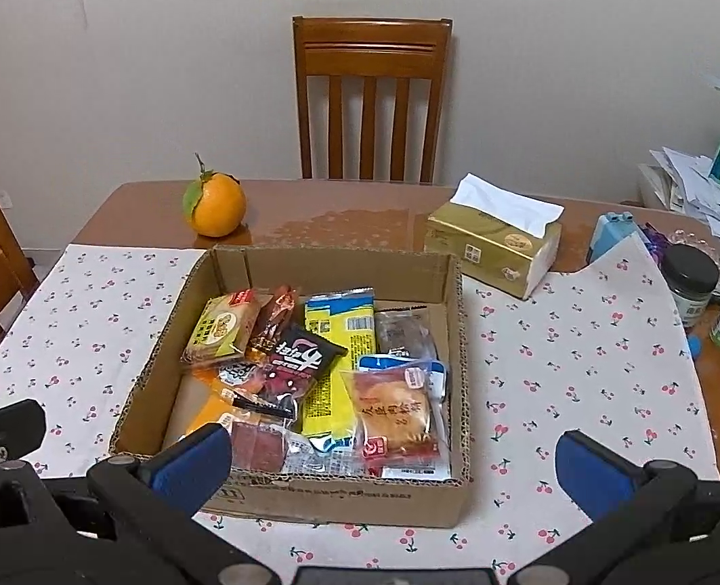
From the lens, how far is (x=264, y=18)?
113.6 cm

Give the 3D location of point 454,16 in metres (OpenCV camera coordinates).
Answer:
(0.219, -0.677, 1.084)

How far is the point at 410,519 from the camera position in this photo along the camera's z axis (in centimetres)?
33.4

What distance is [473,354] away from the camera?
0.48m

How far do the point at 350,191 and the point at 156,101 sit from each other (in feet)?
3.08

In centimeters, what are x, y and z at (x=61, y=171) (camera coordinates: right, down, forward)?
(-104.7, -42.9, 150.8)

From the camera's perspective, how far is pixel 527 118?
1.24 m

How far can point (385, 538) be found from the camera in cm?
34.4

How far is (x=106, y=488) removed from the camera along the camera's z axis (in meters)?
0.07

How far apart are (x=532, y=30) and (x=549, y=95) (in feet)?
0.61

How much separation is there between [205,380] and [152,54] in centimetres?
117.0

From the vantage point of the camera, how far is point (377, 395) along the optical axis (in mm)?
380

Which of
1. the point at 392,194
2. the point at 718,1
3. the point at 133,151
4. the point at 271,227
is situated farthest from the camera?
the point at 133,151

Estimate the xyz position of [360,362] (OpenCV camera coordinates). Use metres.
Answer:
(0.000, 0.059, 0.425)

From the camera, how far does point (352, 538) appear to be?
0.34 metres

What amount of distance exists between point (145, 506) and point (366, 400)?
0.31 meters

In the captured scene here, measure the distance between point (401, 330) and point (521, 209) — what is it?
22.2cm

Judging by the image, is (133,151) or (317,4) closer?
(317,4)

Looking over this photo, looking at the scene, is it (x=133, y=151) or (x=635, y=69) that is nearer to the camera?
(x=635, y=69)

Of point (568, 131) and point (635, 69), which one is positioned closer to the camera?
point (635, 69)

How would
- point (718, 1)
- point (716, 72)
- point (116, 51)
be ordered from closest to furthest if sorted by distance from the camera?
point (718, 1) → point (716, 72) → point (116, 51)

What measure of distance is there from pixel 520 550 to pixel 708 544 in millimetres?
328

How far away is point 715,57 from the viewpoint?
0.99 m
